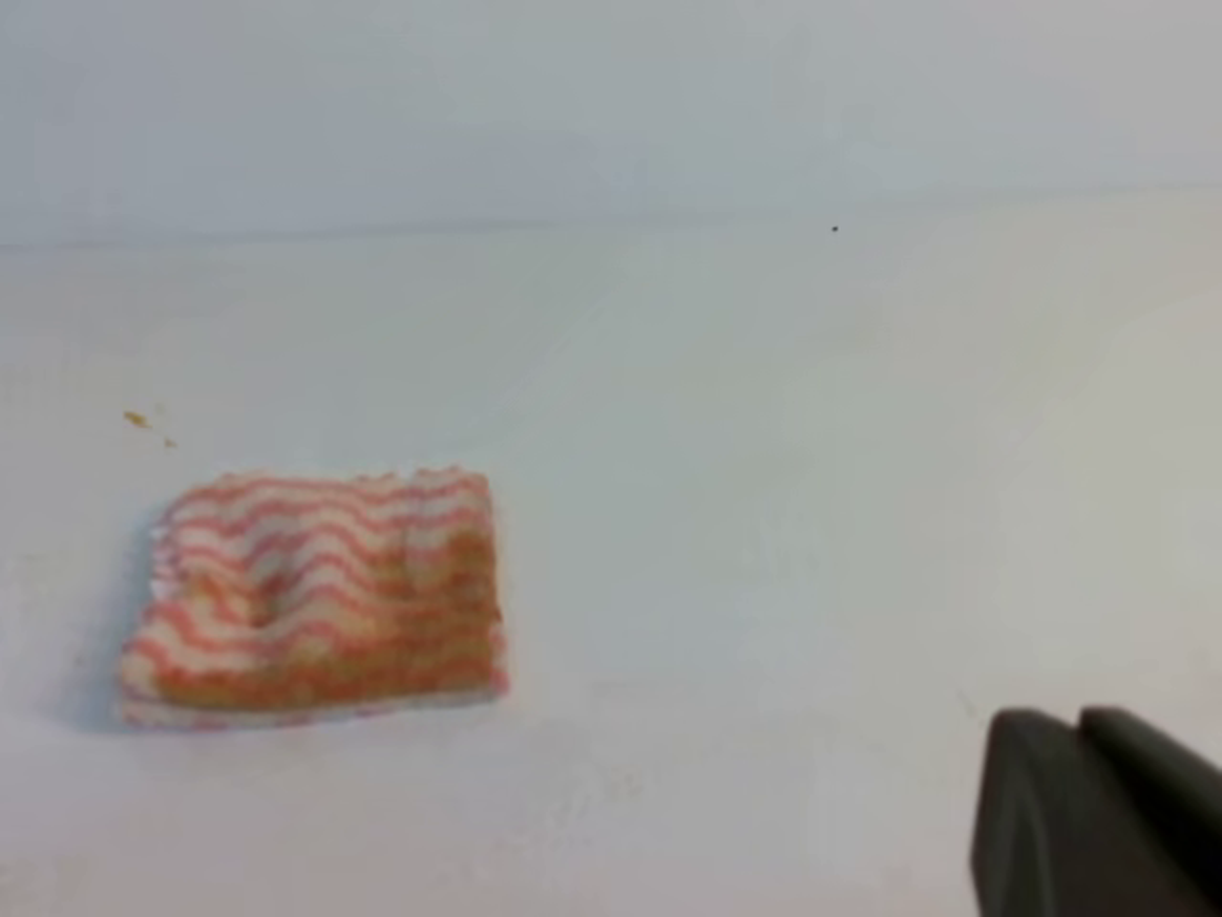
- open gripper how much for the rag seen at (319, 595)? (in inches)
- ~4.1 inches.
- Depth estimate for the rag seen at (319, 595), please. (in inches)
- ~13.8 inches.
